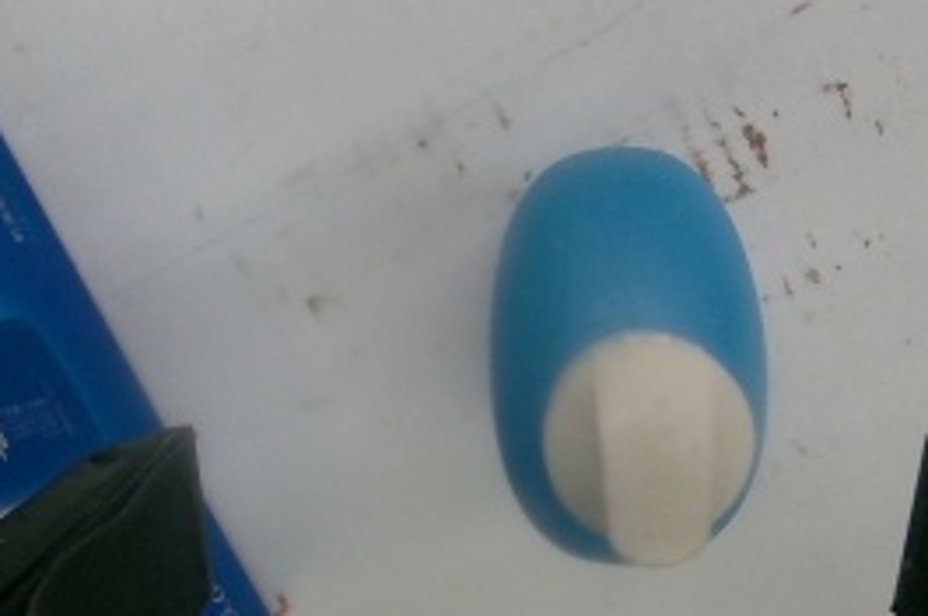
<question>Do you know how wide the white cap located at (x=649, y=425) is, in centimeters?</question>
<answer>The white cap located at (x=649, y=425) has a width of 3.2 centimeters.</answer>
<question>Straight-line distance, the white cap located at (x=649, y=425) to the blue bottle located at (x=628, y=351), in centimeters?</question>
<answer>The 3D distance between the white cap located at (x=649, y=425) and the blue bottle located at (x=628, y=351) comes to 1.3 centimeters.</answer>
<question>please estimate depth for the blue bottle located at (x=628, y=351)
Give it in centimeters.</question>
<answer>The blue bottle located at (x=628, y=351) lies at roughly 11.7 centimeters from the camera.</answer>
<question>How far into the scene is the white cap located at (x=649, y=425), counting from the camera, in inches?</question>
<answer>In this image, the depth of the white cap located at (x=649, y=425) is roughly 4.4 inches.</answer>
